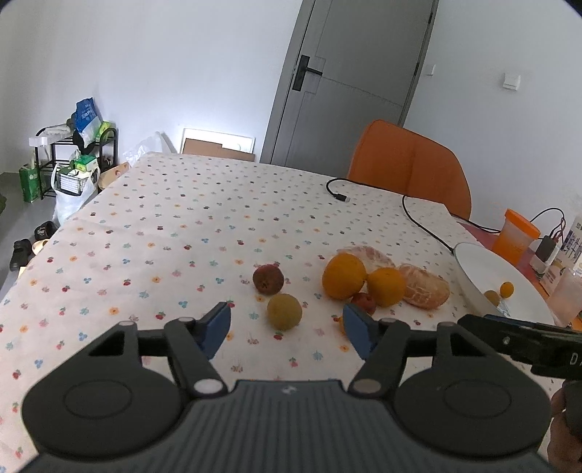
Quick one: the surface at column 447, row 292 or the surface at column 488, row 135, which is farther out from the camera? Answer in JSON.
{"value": "surface at column 488, row 135"}
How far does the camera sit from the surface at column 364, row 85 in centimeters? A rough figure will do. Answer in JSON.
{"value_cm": 146}
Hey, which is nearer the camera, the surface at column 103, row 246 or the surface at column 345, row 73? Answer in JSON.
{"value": "surface at column 103, row 246"}
